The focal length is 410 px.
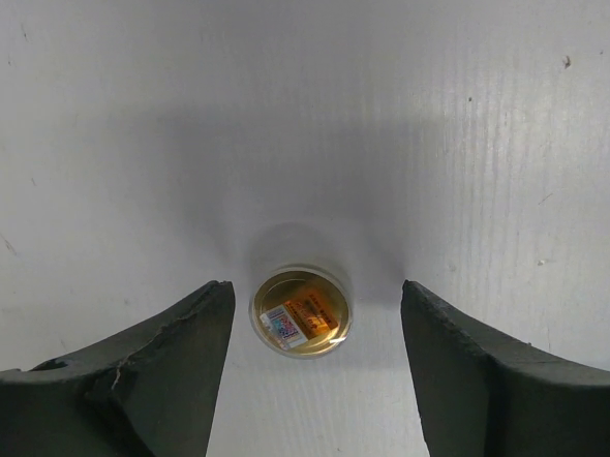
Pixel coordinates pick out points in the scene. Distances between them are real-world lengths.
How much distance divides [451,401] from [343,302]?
0.193 feet

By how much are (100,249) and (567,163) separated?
17.9 cm

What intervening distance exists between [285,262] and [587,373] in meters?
0.11

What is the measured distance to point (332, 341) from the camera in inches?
5.73

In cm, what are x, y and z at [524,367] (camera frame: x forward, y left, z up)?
(7.0, -3.9, -2.5)

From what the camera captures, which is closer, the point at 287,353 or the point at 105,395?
the point at 105,395

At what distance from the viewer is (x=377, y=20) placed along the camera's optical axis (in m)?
0.13

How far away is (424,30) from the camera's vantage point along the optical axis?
0.415 ft

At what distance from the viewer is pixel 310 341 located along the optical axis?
5.77 inches

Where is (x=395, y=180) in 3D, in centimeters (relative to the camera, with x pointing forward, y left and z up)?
(14.3, -3.2, 1.7)

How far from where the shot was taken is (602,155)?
131 millimetres

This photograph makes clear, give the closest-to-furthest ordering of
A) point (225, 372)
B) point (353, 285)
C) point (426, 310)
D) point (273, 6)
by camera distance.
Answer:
point (426, 310) < point (273, 6) < point (353, 285) < point (225, 372)

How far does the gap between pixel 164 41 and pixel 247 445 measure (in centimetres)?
17.9

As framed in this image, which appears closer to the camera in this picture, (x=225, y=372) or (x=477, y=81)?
(x=477, y=81)

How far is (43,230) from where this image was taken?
17.0 cm

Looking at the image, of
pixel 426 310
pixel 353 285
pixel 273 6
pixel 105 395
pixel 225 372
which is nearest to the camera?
pixel 105 395

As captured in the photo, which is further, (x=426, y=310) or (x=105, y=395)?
(x=426, y=310)

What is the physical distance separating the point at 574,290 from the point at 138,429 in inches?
5.94

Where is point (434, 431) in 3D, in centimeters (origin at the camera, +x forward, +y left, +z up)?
(10.1, -3.3, -5.2)

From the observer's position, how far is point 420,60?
129mm

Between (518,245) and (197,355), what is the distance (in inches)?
4.54

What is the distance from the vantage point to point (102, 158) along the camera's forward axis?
0.510ft

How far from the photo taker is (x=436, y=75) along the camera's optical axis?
0.13 meters
